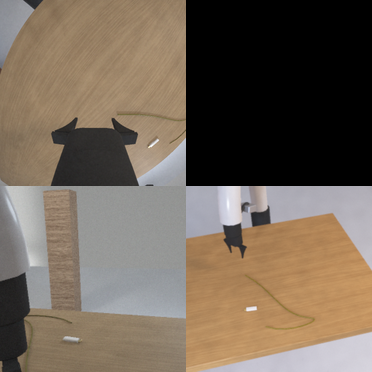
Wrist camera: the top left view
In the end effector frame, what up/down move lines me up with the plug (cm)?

Down 13.2 cm.

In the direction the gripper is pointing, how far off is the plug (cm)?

About 5.8 cm.

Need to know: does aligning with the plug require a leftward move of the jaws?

No.

